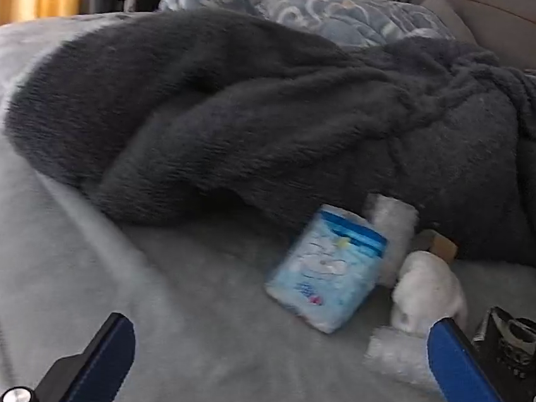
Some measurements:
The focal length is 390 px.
what is distance between the blue-and-white tissue pack @ <329, 271> and the dark fleece blanket @ <157, 114>
Use cm. Format: JSON
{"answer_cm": 15.7}
To grasp the blue-and-white tissue pack @ <329, 271>, what opening width is needed? Use cm. Format: JSON
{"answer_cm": 5.9}
Find the distance between the headboard @ <529, 17> and the camera. Use cm. Format: JSON
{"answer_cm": 138.0}
